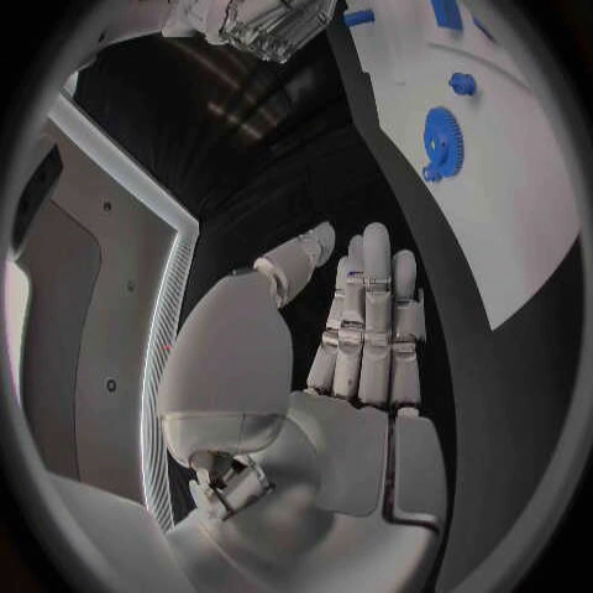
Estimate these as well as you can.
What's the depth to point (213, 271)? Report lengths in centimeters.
121.1
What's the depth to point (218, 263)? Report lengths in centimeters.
119.8
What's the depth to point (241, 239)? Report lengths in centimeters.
110.3
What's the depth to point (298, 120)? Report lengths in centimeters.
88.2
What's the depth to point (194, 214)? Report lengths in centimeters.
159.8
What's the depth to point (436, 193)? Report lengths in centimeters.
16.3
